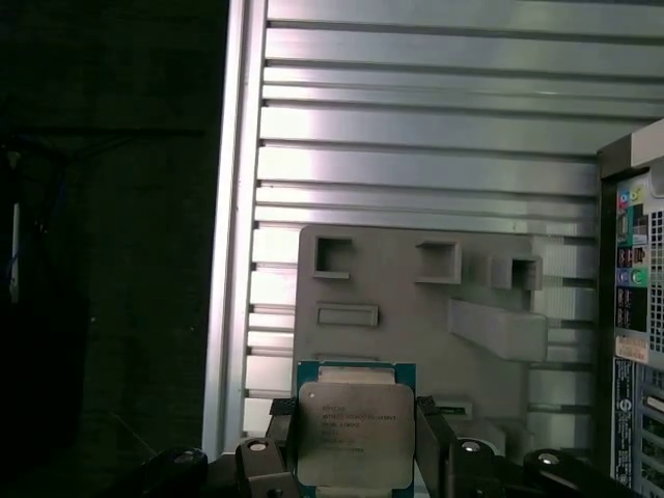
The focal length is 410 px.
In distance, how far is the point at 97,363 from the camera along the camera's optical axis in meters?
1.210

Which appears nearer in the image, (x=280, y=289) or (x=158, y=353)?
(x=280, y=289)

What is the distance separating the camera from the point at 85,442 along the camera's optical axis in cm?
119.8

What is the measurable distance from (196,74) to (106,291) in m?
0.708

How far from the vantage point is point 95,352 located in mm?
1212

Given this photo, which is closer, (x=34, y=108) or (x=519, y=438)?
(x=519, y=438)

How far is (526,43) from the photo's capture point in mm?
398

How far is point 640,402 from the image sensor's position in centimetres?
35.3

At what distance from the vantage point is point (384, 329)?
1.251 feet

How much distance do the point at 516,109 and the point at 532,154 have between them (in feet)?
0.151

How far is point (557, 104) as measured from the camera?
39.5 centimetres

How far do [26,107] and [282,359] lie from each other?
1.356 m

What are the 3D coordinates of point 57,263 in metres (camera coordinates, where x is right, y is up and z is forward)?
(-0.822, -0.029, 1.230)

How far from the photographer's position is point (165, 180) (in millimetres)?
1237

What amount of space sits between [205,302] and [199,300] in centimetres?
2.0

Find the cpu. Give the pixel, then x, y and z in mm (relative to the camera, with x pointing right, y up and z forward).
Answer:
[356,430], at (10, -64, 150)

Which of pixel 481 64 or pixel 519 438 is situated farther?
pixel 481 64

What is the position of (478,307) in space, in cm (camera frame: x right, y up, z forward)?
(11.2, -4.1, 30.9)
